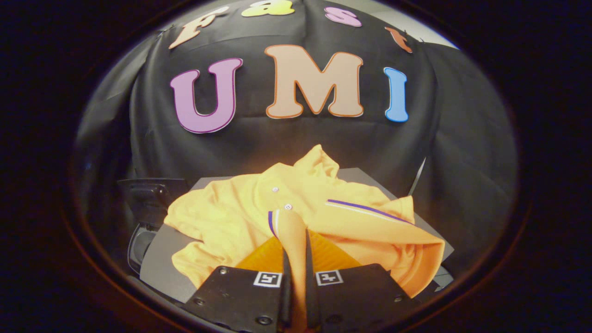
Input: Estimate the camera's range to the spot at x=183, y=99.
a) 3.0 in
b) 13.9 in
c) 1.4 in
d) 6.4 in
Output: b) 13.9 in
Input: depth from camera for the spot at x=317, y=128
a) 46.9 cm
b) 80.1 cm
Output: a) 46.9 cm
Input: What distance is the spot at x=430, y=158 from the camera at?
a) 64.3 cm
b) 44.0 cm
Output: a) 64.3 cm
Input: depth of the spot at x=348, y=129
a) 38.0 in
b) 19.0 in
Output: b) 19.0 in
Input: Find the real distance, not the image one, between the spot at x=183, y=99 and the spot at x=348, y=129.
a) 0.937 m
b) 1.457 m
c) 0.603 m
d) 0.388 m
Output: c) 0.603 m
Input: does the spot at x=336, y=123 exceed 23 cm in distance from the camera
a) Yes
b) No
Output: a) Yes
